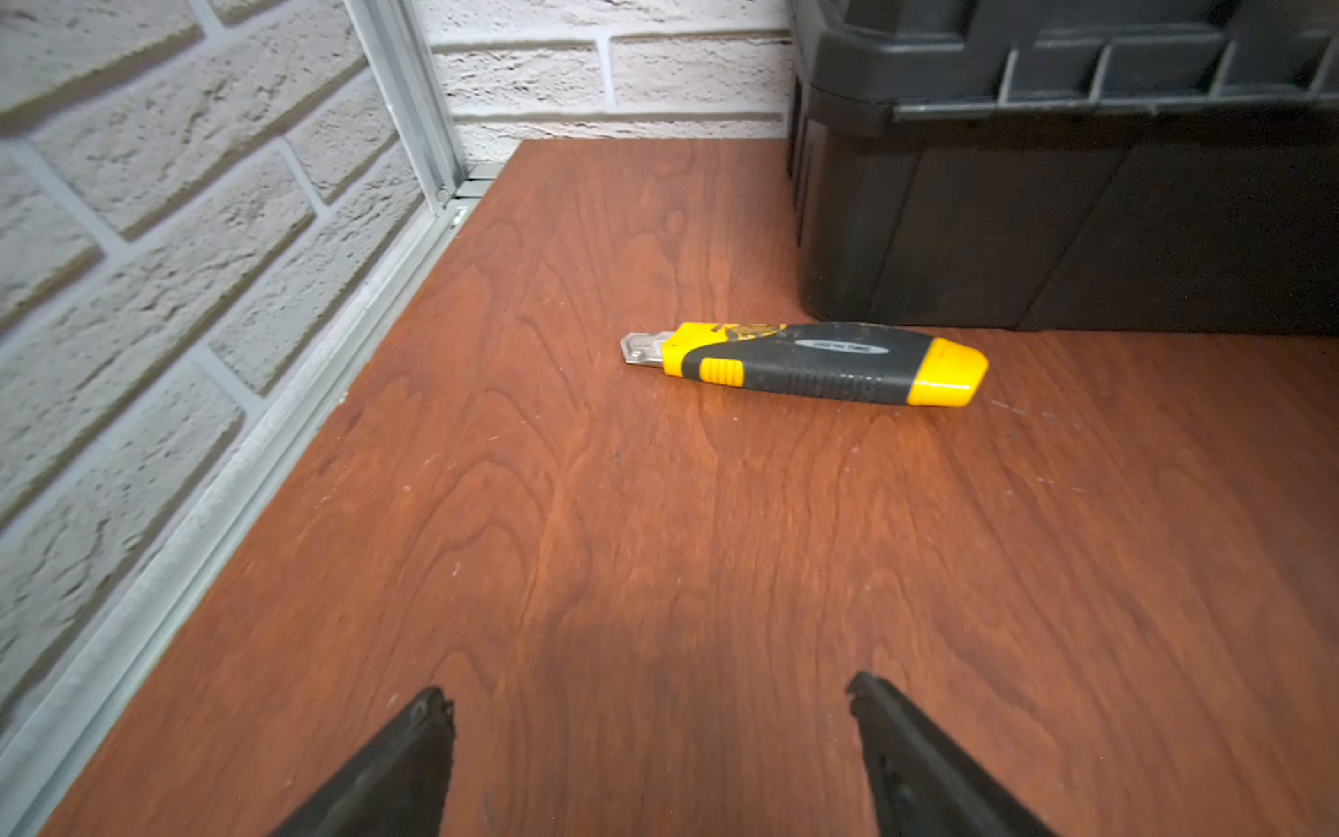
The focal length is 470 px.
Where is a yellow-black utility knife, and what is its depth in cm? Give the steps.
Position in the image: (805, 362)
Endpoints: (666, 343), (984, 374)
Size in pixels = √((984 - 666)² + (374 - 343)²) = 320 px
Real size ≈ 13.3 cm
Depth = focal length · real size / size in pixels = 470 · 13.3 / 320 = 19.5 cm
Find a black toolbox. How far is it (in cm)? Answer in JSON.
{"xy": [1049, 181], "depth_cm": 16.9}
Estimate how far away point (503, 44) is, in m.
0.37
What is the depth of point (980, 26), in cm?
13.9
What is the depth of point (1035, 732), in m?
0.14
